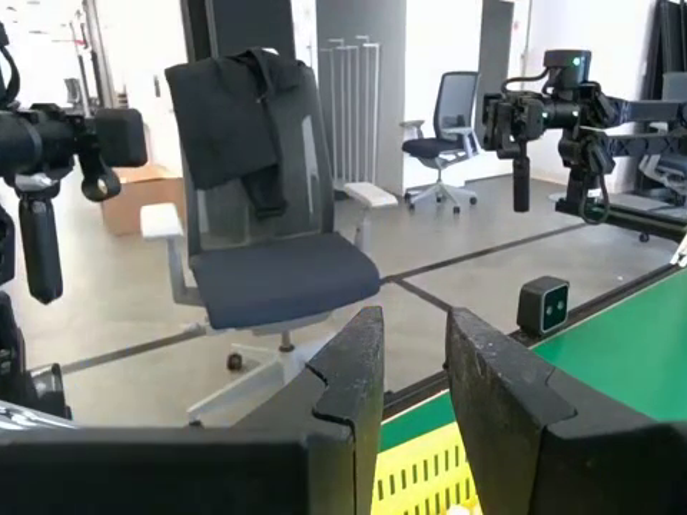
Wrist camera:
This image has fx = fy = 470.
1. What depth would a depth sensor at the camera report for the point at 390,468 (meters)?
0.24m
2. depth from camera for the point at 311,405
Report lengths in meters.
0.06m
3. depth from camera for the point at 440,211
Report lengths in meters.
4.02m
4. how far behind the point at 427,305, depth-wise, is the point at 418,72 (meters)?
1.41m
